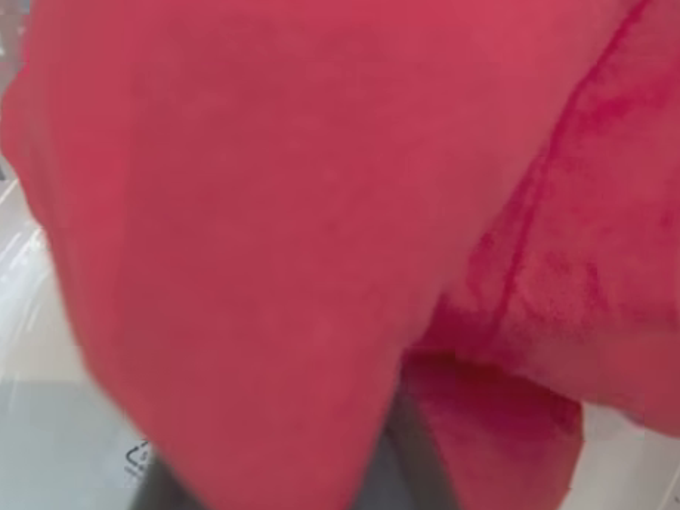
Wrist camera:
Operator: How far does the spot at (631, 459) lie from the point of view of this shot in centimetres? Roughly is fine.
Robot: 19 centimeters.
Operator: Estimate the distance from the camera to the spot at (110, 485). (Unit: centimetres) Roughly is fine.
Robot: 20 centimeters.
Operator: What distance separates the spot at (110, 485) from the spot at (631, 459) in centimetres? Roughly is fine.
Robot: 14 centimeters.
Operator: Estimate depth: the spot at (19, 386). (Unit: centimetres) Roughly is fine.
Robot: 19 centimeters.
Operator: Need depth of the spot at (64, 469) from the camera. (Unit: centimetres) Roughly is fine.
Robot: 20 centimeters.
